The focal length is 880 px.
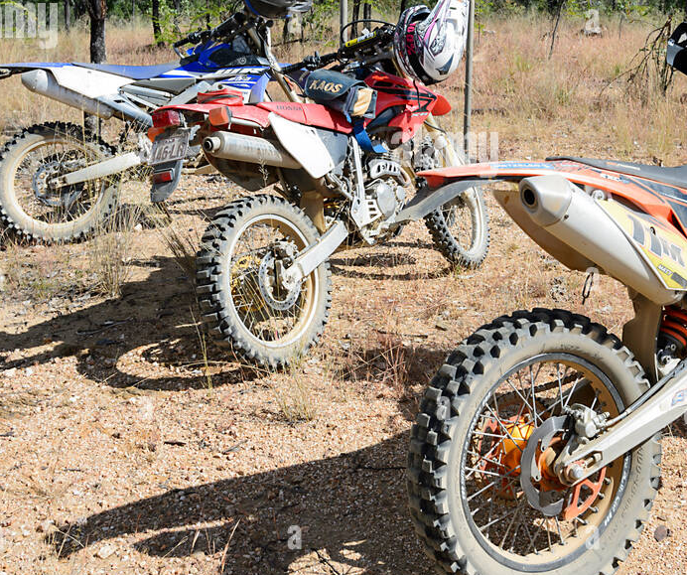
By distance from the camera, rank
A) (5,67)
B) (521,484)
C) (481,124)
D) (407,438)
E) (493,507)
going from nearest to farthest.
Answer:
(521,484) < (493,507) < (407,438) < (5,67) < (481,124)

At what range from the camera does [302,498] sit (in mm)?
3231

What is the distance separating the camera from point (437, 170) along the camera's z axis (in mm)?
2343

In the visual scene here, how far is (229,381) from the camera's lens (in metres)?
4.17

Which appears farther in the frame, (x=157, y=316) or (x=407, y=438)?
(x=157, y=316)

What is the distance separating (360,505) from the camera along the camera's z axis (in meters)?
3.15

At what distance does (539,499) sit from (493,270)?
130 inches

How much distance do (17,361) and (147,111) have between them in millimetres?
2172

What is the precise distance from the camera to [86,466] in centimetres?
348

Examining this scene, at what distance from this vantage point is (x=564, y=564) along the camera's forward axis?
2.50 metres

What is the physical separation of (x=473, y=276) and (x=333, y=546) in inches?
115

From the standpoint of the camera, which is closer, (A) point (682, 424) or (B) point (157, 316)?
(A) point (682, 424)

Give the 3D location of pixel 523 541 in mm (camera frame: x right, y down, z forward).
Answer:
(576, 803, 2829)

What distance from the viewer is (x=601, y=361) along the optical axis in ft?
8.03

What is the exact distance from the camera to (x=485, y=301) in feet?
16.6

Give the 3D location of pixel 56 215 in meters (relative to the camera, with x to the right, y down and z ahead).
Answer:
(-1.98, -0.51, 6.34)

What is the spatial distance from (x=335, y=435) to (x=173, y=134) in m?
1.60

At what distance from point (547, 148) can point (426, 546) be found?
22.0ft

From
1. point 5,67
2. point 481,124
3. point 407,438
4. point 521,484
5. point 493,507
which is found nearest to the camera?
point 521,484

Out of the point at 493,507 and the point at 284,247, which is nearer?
the point at 493,507

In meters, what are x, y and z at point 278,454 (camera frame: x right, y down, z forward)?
(-0.24, 0.64, 3.53)

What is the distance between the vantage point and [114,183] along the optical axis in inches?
245

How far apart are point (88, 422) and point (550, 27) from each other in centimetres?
1338
